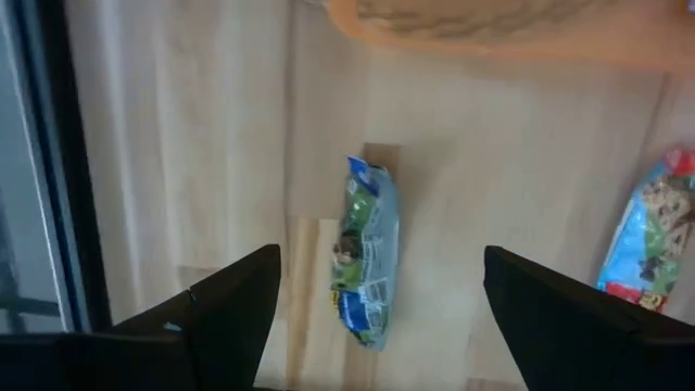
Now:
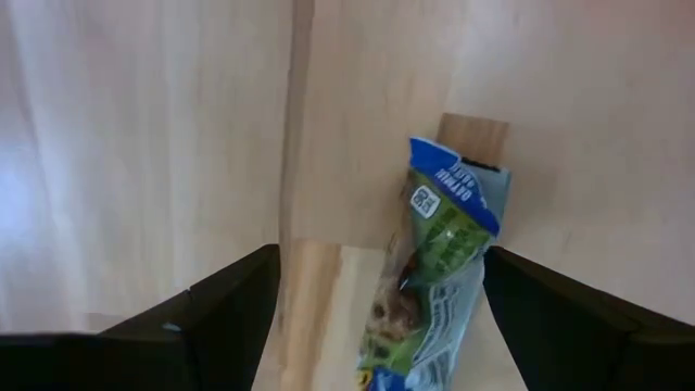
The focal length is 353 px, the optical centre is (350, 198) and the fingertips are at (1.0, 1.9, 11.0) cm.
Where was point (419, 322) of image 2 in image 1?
[357, 253]
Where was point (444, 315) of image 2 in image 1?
[371, 250]
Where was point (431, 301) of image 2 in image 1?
[363, 241]
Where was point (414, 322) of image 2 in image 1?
[354, 253]
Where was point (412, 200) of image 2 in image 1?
[348, 187]
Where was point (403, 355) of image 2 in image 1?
[352, 276]
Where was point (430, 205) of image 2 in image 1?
[354, 188]
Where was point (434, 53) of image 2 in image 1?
[356, 112]
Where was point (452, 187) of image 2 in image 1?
[363, 178]
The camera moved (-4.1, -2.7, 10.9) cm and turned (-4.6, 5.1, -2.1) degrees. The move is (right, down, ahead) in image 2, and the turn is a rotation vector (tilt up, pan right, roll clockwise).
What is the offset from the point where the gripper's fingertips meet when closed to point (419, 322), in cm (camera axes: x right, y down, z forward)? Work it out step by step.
Match in image 1: (357, 253)
Lens distortion: small
Corrected for the turn = (357, 253) rotated by (4.6, -5.1, 2.1) degrees = (324, 224)
Disparity in y = 224 - 322 = -98 px
Pixels from centre = 224 - 198 = 26 px
Depth = (focal length × move down - pixels from centre × move ahead) / disparity = (353 × (-2.7) - 26 × 10.9) / (-98) = (-953.1 - 283.4) / (-98) = -1236.5 / (-98) = 12.6 cm
Right of the camera = (x - centre x) × depth / focal length = (419 - 350) × 12.6 / 353 = 2.5 cm
Down from the camera = (y - centre y) × depth / focal length = (322 - 198) × 12.6 / 353 = 4.4 cm
From the fingertips = (right, down, depth) - fingertips = (2.5, 4.4, 12.6) - (1.0, 1.9, 11.0) = (1.5, 2.5, 1.6) cm
Between the fingers? no
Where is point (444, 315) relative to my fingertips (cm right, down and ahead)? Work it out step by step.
Match in image 1: (371, 250)
Lens distortion: small
Corrected for the turn = (371, 250) rotated by (4.6, -5.1, 2.1) degrees = (338, 221)
Disparity in x = 338 - 444 = -106 px
Pixels from centre = 338 - 350 = -12 px
Depth = (focal length × move right - pixels from centre × move ahead) / disparity = (353 × (-4.1) - (-12) × 10.9) / (-106) = (-1447.3 - (-130.8)) / (-106) = -1316.5 / (-106) = 12.4 cm
Right of the camera = (x - centre x) × depth / focal length = (444 - 350) × 12.4 / 353 = 3.3 cm
Down from the camera = (y - centre y) × depth / focal length = (315 - 198) × 12.4 / 353 = 4.1 cm
From the fingertips = (right, down, depth) - fingertips = (3.3, 4.1, 12.4) - (1.0, 1.9, 11.0) = (2.3, 2.2, 1.4) cm
Between the fingers? no
